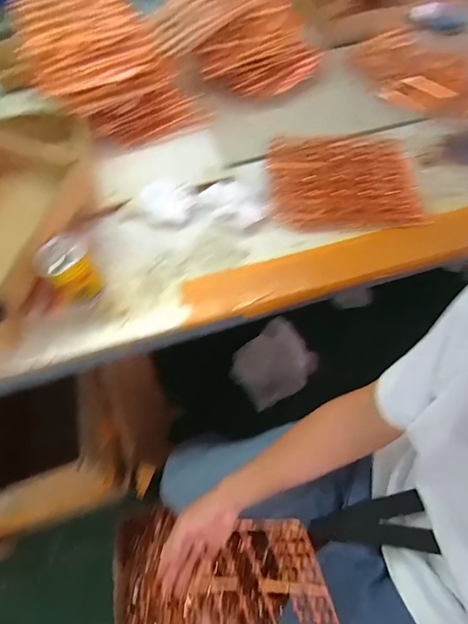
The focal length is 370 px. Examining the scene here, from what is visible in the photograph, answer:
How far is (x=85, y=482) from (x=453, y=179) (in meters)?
0.885

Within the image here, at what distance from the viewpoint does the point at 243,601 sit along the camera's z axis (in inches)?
19.92

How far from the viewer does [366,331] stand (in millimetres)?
1022

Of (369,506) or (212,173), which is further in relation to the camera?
(212,173)

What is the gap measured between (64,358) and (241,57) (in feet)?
2.008

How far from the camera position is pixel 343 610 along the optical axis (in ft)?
1.487

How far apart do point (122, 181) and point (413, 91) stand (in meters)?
0.565

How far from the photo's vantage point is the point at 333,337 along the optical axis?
1.048 m

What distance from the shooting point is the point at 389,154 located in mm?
624

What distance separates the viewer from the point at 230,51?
66.5cm

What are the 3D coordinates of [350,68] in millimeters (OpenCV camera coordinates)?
(229, -478, 724)

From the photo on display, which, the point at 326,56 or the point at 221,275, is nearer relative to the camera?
the point at 221,275

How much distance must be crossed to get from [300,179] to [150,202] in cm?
24.9

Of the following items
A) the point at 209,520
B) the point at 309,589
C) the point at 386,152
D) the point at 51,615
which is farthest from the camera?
the point at 51,615

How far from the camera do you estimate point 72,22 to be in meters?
0.589

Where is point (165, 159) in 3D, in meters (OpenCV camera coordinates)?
(-0.120, -0.268, 0.646)

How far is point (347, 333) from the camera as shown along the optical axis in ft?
3.393

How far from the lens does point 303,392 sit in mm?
1102

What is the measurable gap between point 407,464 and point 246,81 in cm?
71.6

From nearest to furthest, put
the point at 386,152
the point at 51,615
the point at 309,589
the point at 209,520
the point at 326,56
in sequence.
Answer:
the point at 309,589
the point at 209,520
the point at 386,152
the point at 326,56
the point at 51,615

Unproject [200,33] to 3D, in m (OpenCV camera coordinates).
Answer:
(-0.060, -0.498, 0.659)

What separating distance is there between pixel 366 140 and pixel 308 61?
0.658 feet

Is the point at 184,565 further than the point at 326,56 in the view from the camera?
No
